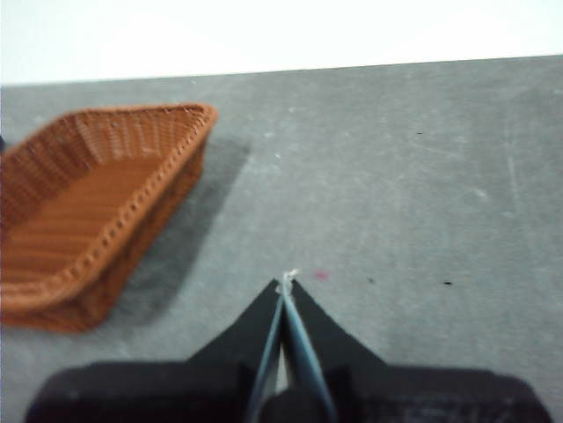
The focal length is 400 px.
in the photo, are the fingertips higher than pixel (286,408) Yes
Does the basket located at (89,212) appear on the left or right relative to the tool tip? Left
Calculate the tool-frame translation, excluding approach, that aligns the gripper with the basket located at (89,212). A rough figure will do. 20 centimeters left, then 7 centimeters down
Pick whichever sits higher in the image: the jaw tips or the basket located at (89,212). The basket located at (89,212)
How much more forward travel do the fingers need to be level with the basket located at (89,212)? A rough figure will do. 26 centimeters
